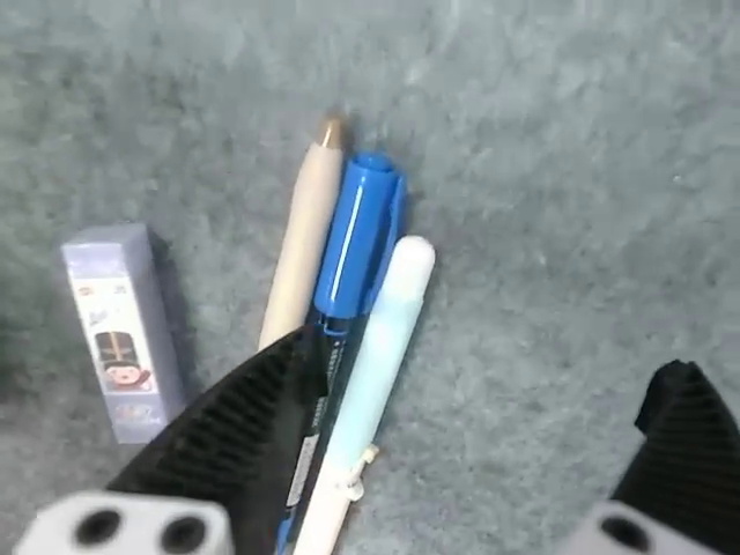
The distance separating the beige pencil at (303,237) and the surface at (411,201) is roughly three centimetres.
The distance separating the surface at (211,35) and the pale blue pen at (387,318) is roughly eight centimetres.
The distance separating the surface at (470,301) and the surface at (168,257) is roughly eight centimetres.
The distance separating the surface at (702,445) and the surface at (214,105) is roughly twelve centimetres.
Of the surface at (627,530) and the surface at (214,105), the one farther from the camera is the surface at (214,105).
